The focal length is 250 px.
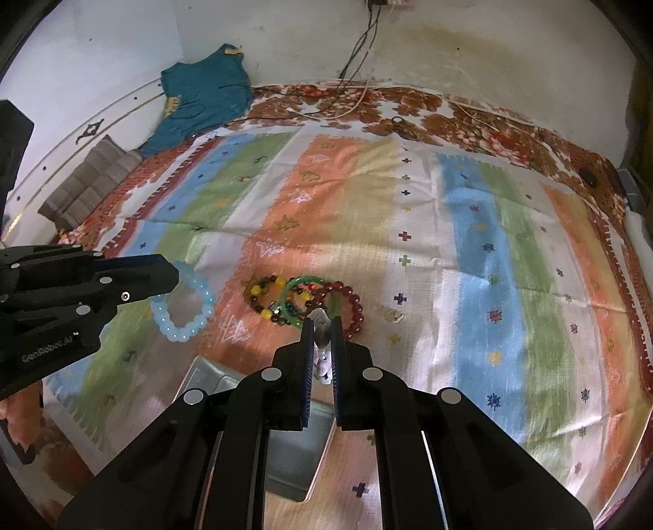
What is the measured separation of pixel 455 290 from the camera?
306 millimetres

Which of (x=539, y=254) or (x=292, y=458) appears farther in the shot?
(x=539, y=254)

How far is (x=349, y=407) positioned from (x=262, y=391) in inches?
1.08

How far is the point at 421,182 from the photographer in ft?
1.521

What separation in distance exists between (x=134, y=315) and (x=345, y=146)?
1.838 feet

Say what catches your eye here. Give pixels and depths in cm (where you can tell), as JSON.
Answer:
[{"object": "grey metal tray", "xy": [294, 456], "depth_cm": 20.0}, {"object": "white-grey bead bracelet", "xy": [322, 347]}]

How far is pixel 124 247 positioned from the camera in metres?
0.393

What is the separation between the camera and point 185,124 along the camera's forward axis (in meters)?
0.683

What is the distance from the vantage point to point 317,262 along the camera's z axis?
35.2 centimetres

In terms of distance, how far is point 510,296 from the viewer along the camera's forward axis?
0.296 m

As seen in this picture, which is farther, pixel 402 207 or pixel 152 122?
pixel 152 122

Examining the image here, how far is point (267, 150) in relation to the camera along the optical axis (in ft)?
1.856

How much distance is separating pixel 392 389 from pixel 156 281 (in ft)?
0.416

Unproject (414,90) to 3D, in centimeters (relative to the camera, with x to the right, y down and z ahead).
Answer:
(32.1, -63.8, 70.2)

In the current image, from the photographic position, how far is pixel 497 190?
0.456m

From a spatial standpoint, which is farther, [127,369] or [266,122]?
[266,122]

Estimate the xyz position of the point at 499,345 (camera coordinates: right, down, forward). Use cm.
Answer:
(22.5, 10.2, 25.7)

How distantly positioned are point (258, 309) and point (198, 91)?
95.5 cm
